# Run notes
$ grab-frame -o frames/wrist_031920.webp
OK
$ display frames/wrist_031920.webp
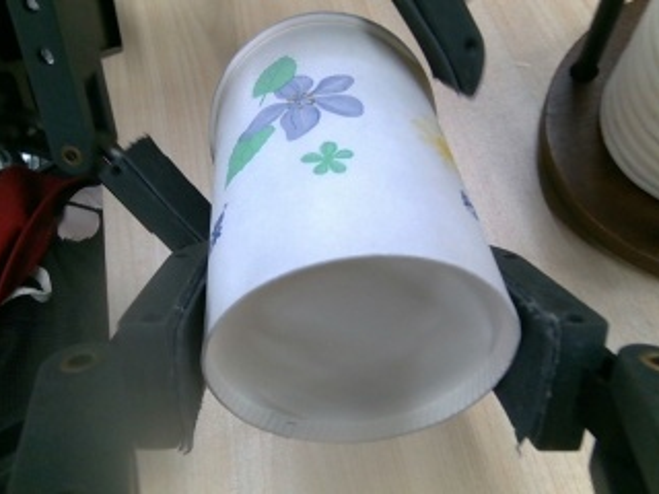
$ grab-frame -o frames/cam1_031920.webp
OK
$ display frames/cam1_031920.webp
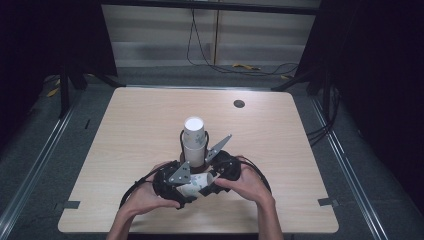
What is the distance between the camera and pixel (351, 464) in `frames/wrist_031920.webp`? It's 0.148 meters away.
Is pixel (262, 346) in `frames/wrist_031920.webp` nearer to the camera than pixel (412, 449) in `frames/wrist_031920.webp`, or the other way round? Pixel (262, 346) in `frames/wrist_031920.webp` sits closer.
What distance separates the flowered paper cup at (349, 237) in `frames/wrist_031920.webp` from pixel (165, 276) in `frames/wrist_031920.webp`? ~0.035 meters
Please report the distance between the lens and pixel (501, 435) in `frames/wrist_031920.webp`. That's 0.141 meters.
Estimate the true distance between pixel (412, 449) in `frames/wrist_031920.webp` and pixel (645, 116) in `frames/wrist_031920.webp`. Around 0.117 meters.
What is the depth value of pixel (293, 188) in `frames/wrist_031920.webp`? Roughly 0.064 meters.
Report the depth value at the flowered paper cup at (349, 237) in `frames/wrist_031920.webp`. Looks like 0.056 meters.
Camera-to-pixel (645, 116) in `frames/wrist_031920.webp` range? It's 0.124 meters away.
